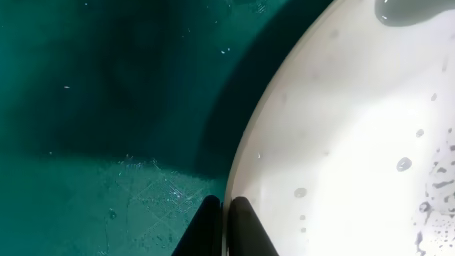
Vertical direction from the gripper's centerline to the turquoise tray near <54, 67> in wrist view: up
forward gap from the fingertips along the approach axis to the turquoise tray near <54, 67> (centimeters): 1.4
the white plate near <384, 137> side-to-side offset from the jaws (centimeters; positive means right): +5.4
